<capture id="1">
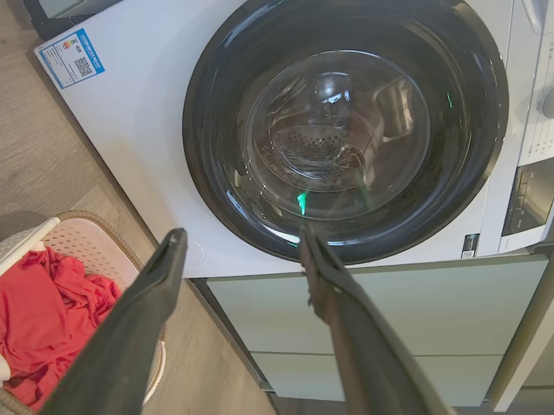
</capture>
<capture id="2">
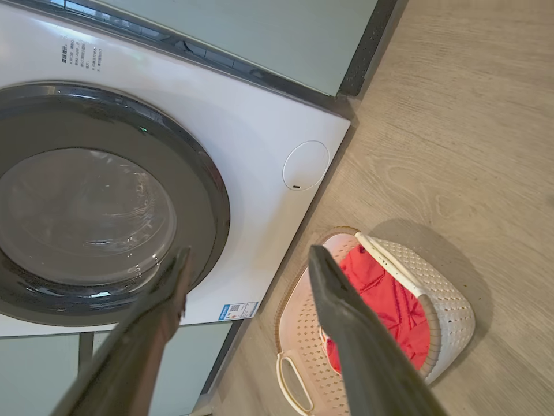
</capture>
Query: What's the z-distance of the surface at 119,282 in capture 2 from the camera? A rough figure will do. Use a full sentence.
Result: The distance between the lens and the surface at 119,282 in capture 2 is 0.57 m.
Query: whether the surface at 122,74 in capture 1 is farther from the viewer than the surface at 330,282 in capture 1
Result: Yes
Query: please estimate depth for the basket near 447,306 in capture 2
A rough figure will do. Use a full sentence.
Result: The distance from the camera to the basket near 447,306 in capture 2 is 0.35 m.
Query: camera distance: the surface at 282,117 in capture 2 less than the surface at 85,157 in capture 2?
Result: No
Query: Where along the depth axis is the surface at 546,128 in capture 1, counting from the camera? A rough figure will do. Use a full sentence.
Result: Looking through the camera, the surface at 546,128 in capture 1 is about 0.41 m away.
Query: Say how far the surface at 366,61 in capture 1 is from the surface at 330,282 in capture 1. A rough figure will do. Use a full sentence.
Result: A straight line from the surface at 366,61 in capture 1 to the surface at 330,282 in capture 1 would be 0.40 m long.
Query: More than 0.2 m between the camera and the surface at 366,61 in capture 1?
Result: Yes
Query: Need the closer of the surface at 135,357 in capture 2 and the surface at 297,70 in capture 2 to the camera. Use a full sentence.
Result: For the surface at 135,357 in capture 2 versus the surface at 297,70 in capture 2, closer to the camera is the surface at 135,357 in capture 2.
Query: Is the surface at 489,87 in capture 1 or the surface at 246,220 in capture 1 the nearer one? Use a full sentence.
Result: Weighing the surface at 489,87 in capture 1 against the surface at 246,220 in capture 1 for camera distance, the nearer is the surface at 489,87 in capture 1.
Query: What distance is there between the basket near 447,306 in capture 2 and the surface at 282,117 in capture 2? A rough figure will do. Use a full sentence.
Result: Measured point to point, the basket near 447,306 in capture 2 and the surface at 282,117 in capture 2 are 0.38 m apart.
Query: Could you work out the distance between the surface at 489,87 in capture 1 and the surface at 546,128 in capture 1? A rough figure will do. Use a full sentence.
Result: The distance of the surface at 489,87 in capture 1 from the surface at 546,128 in capture 1 is about 0.14 m.
